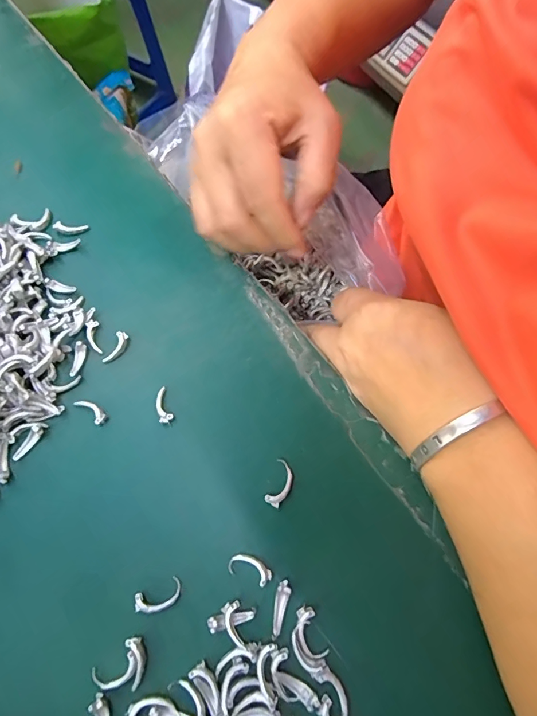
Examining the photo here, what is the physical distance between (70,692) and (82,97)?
0.37m

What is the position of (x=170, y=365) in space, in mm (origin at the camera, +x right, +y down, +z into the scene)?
(-55, 4, 234)

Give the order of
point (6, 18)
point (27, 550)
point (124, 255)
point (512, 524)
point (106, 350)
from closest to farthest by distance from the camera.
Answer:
point (512, 524) → point (27, 550) → point (106, 350) → point (124, 255) → point (6, 18)

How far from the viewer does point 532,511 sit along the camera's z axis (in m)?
0.15

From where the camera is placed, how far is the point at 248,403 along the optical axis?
0.23 m

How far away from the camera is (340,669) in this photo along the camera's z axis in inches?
7.18

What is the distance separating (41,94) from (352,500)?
0.36 meters

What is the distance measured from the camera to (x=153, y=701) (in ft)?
0.57

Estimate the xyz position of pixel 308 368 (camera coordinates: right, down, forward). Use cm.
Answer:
(2.2, 0.6, 23.6)

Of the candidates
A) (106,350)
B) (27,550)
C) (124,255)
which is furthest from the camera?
(124,255)

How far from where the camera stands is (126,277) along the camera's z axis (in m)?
0.25

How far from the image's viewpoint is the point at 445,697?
18.4cm

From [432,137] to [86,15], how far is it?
53.2 cm

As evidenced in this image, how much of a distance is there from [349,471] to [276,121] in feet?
0.59

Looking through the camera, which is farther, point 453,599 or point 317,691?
point 453,599

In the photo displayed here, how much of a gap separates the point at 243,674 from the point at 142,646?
0.150 feet

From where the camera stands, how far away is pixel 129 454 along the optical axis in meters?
0.22

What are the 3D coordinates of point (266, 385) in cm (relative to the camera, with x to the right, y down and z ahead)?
(-0.1, 1.5, 23.1)

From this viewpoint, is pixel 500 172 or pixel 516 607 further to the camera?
pixel 500 172

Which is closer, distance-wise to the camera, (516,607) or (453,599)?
(516,607)

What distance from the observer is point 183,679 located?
180mm

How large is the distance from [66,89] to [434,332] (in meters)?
0.33

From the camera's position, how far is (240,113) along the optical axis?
0.658 feet
